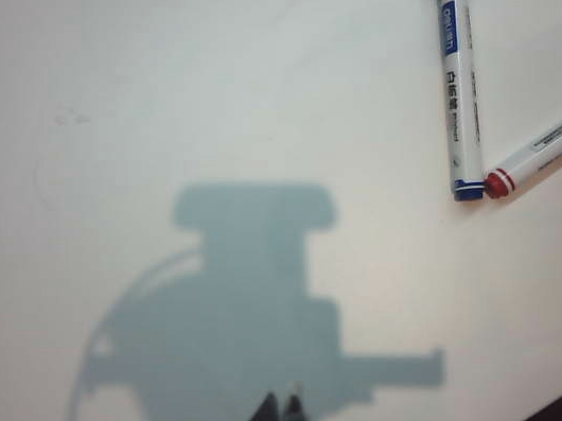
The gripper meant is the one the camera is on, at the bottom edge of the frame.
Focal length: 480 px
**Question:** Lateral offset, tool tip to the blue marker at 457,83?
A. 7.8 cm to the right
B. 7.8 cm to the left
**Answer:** A

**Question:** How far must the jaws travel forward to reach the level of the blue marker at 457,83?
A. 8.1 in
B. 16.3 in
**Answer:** A

